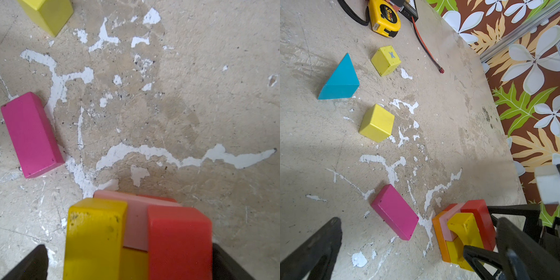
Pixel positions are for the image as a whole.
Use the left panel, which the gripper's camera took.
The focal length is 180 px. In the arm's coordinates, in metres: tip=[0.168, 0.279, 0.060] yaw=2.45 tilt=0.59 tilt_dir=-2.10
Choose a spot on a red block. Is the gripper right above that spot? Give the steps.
Red block: pixel (179, 259)
Where the gripper would land: (123, 256)
Gap right in the picture ~ 0.026 m
Gap up in the picture ~ 0.003 m
Picture right, in the arm's axes = (cos(yaw), sin(yaw)) = (cos(2.45), sin(2.45)) = (-0.770, 0.638)
Picture up, in the arm's axes = (-sin(yaw), cos(yaw)) = (-0.638, -0.770)
Move = gap right * picture right + gap up * picture up = 0.026 * (-0.770, 0.638) + 0.003 * (-0.638, -0.770) = (-0.022, 0.014) m
New position = tip + move = (0.168, 0.279) + (-0.022, 0.014) = (0.146, 0.293) m
Distance to move = sqrt((-0.022)**2 + 0.014**2) = 0.026 m
Lined up (within 0.02 m)? 0.026 >= 0.02, so no
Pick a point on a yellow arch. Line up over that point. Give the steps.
Yellow arch: pixel (94, 257)
Where the gripper would land: (123, 256)
Gap right in the picture ~ -0.015 m
Gap up in the picture ~ 0.002 m
Picture right, in the arm's axes = (cos(yaw), sin(yaw)) = (cos(2.45), sin(2.45)) = (-0.770, 0.638)
Picture up, in the arm's axes = (-sin(yaw), cos(yaw)) = (-0.638, -0.770)
Move = gap right * picture right + gap up * picture up = -0.015 * (-0.770, 0.638) + 0.002 * (-0.638, -0.770) = (0.010, -0.011) m
New position = tip + move = (0.168, 0.279) + (0.010, -0.011) = (0.178, 0.268) m
Distance to move = sqrt(0.010**2 + (-0.011)**2) = 0.015 m
Lined up already (within 0.02 m)? 0.015 < 0.02, so yes
